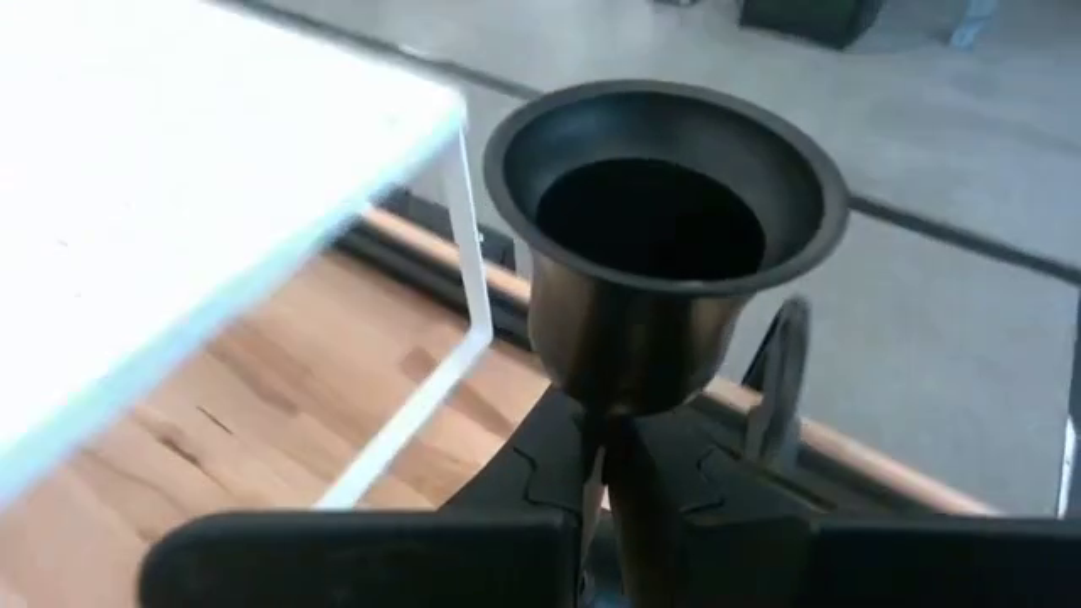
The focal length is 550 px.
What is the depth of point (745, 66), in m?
2.07
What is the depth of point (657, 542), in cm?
6.5
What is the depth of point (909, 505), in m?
0.24
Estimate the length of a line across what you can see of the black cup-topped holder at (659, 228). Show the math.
Actual size ≈ 4.8 cm
Edges: (530, 331), (745, 102)
Size in the image = √((745 − 530)² + (331 − 102)²) = 314 px
